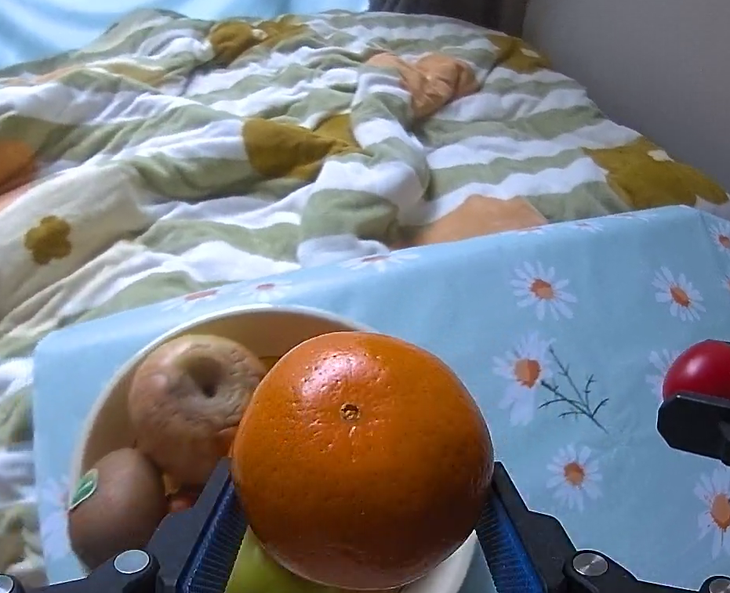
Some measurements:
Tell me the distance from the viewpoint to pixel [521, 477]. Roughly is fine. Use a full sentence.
From where the picture was taken, pixel [521, 477] is about 25 cm away.

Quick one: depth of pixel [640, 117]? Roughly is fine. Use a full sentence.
Pixel [640, 117] is at a depth of 98 cm.

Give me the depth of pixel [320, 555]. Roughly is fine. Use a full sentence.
In this image, the depth of pixel [320, 555] is roughly 8 cm.

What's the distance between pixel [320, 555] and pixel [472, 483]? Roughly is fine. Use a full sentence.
As the crow flies, pixel [320, 555] to pixel [472, 483] is 3 cm.

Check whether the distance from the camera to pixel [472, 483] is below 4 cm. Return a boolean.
false

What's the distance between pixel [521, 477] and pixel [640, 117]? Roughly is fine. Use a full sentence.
Pixel [521, 477] and pixel [640, 117] sit about 108 cm from each other.

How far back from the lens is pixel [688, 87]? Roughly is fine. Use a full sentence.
The estimated depth of pixel [688, 87] from the camera is 82 cm.

